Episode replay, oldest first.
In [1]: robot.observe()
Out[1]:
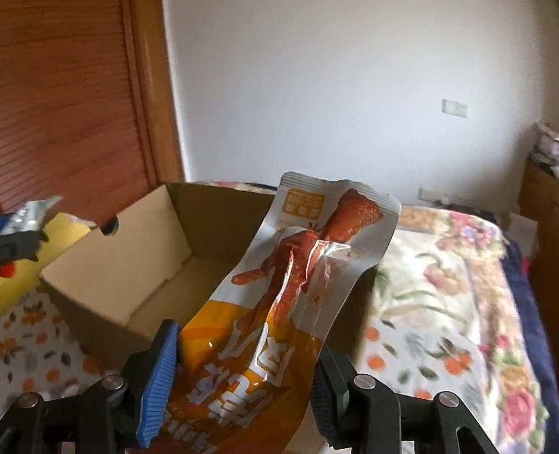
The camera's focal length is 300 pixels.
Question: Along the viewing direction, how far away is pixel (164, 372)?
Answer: Depth: 8.2 cm.

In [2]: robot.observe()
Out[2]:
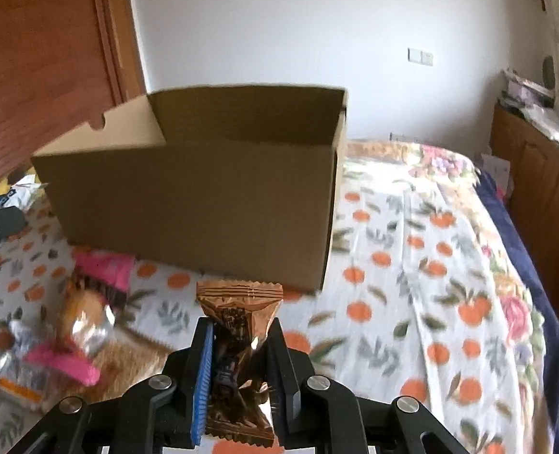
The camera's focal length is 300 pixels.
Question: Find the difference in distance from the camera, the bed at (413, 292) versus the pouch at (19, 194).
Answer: Roughly 9.5 cm.

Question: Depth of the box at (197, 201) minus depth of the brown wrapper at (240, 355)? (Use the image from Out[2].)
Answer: The box at (197, 201) sits 11.0 cm further back.

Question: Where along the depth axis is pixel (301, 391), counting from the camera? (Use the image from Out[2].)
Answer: Close to 7.6 cm.

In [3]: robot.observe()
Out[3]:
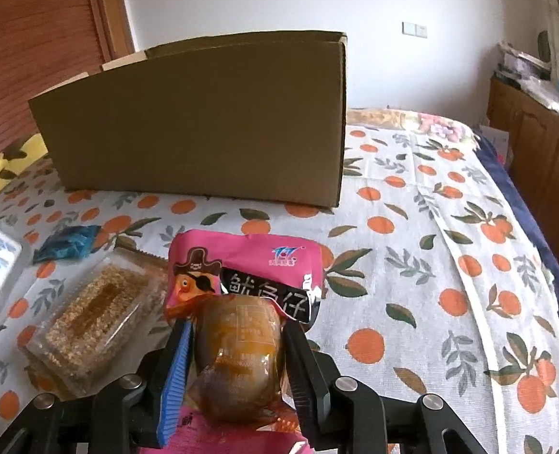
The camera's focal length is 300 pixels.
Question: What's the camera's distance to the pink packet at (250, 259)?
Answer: The depth is 13.2 cm.

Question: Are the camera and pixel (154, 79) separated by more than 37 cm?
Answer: no

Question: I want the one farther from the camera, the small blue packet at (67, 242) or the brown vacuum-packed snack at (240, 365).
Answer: That would be the small blue packet.

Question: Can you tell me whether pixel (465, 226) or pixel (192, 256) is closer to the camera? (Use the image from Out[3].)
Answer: Pixel (192, 256), by the look of it.

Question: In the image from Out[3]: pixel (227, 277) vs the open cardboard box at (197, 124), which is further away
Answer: The open cardboard box at (197, 124), it's more distant.

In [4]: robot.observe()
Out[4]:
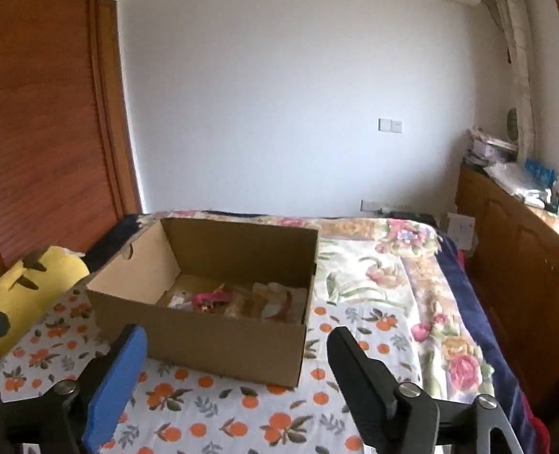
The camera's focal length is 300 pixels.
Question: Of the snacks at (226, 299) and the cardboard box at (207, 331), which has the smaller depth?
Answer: The cardboard box is closer to the camera.

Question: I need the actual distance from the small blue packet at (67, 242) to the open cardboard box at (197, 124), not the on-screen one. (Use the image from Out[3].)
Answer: I get 13.8 cm.

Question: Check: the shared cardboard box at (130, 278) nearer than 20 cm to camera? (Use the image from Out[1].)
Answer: no

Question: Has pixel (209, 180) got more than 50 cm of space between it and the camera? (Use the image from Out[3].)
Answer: no

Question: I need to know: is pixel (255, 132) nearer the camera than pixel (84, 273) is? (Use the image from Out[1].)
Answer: no

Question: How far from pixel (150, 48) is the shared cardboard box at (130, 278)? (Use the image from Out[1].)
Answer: Looks like 196.2 cm.

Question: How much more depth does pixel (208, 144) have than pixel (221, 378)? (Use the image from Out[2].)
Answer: About 8.2 cm further away.

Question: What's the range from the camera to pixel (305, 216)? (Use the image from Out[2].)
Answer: Approximately 19.6 cm.

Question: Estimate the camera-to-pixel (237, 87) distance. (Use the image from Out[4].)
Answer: It's 189.7 cm away.

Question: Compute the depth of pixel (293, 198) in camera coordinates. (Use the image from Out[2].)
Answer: Approximately 18.9 cm.

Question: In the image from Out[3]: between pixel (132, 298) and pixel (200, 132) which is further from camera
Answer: Pixel (200, 132) sits farther back.

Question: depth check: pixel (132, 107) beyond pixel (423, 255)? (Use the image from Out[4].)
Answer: yes

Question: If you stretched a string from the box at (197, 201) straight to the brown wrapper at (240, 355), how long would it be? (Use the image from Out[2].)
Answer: Straight line: 13.6 cm.

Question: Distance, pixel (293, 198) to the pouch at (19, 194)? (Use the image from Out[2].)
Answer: About 18.9 cm apart.

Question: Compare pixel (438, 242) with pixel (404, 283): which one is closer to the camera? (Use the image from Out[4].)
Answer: The nearer one is pixel (404, 283).

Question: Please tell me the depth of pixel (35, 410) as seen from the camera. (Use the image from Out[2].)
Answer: The depth is 13.1 cm.

